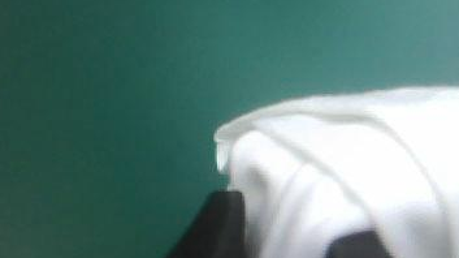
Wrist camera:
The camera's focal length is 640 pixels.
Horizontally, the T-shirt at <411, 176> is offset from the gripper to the right.
